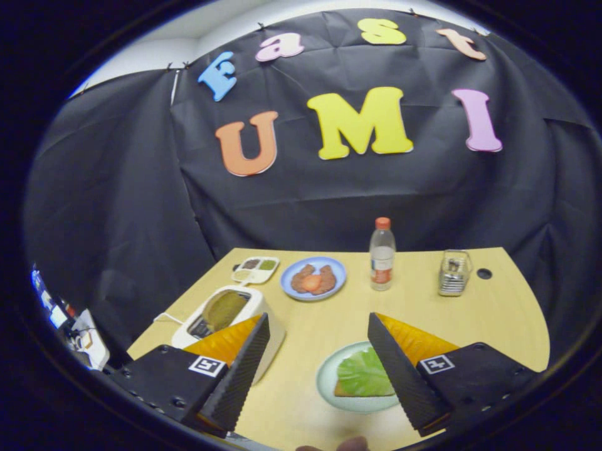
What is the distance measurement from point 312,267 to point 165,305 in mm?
851

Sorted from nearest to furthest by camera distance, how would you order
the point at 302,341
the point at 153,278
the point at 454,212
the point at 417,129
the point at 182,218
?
the point at 302,341
the point at 417,129
the point at 454,212
the point at 153,278
the point at 182,218

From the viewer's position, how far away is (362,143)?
25.91 inches

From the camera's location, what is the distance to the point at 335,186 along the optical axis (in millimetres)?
771

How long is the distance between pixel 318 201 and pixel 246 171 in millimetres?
359

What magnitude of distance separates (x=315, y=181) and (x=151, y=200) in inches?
32.07

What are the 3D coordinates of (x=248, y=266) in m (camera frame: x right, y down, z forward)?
(-0.206, 0.179, 0.745)

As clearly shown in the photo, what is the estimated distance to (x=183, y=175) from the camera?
947mm

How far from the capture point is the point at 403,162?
0.631 metres

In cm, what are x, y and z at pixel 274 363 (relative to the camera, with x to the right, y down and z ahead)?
(-6.9, 34.6, 33.8)

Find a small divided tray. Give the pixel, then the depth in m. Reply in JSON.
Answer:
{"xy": [254, 270], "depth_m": 0.712}

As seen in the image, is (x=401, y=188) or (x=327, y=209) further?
(x=327, y=209)

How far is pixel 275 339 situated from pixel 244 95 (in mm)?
1038

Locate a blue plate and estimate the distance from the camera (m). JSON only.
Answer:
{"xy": [339, 273], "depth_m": 0.594}

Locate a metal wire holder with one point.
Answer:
(454, 272)

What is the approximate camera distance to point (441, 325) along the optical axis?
32.0 centimetres

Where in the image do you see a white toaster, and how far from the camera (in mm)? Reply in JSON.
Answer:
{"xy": [249, 299], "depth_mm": 360}

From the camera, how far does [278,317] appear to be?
1.603 ft

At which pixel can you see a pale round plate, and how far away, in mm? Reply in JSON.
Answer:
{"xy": [325, 378], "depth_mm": 269}

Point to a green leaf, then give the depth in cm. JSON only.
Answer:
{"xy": [363, 374], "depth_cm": 25.1}

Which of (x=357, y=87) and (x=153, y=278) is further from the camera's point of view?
(x=153, y=278)

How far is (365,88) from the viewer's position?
1.772 ft

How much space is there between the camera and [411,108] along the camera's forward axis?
20.36 inches
